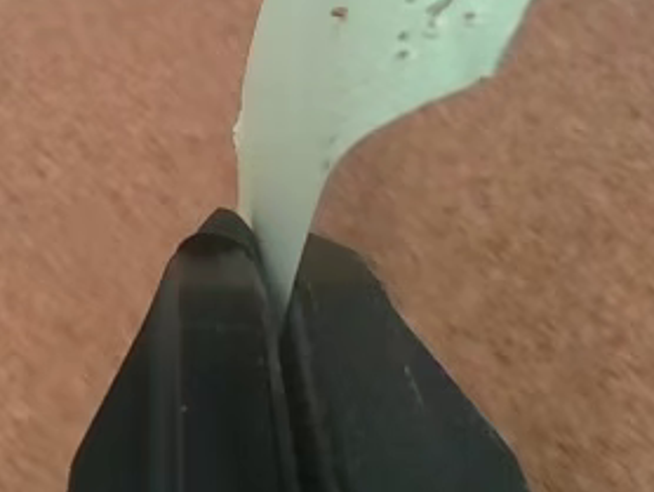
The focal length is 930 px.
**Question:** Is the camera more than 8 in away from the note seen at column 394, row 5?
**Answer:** No.

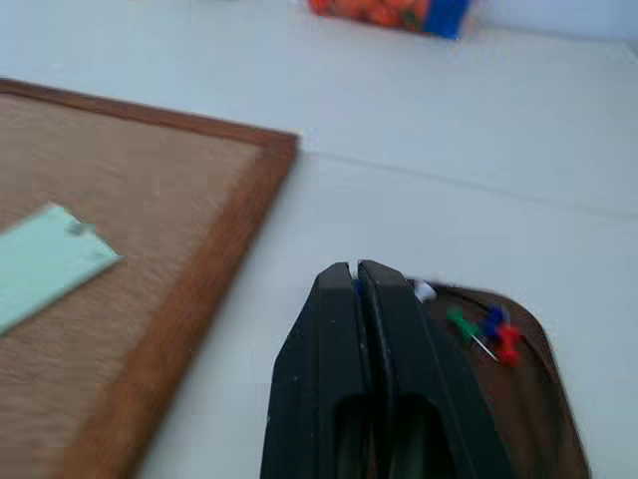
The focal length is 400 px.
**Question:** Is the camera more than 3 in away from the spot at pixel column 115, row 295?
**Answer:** Yes.

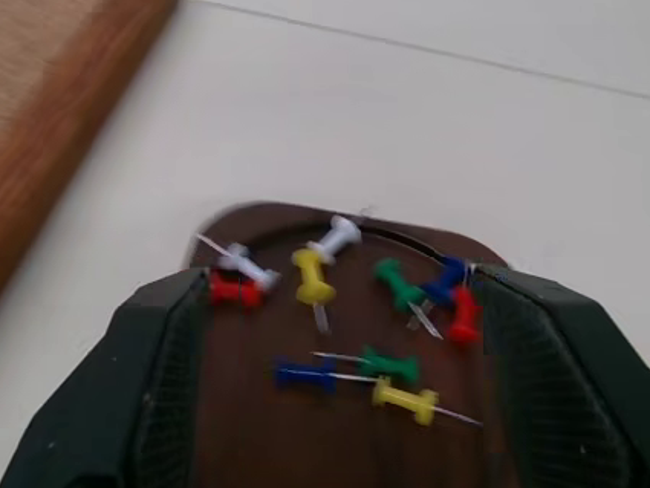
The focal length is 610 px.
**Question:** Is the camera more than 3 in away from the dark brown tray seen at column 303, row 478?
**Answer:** Yes.

